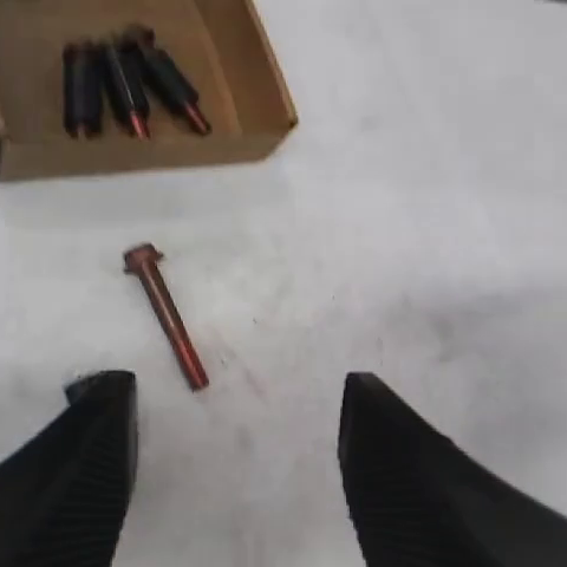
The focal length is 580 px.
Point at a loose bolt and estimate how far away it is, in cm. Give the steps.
Pixel: (167, 314)
Endpoints: (134, 247), (208, 379)
Apparent size = sqrt((208 - 134)^2 + (379 - 247)^2) = 151 px
Real size: about 7.3 cm
Distance = focal length * real size / apparent size = 580 * 7.3 / 151 = 28.0 cm
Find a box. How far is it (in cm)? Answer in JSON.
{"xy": [138, 155], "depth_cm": 29.5}
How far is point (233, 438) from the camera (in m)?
0.271
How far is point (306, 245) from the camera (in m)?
0.339
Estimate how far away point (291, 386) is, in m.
0.294
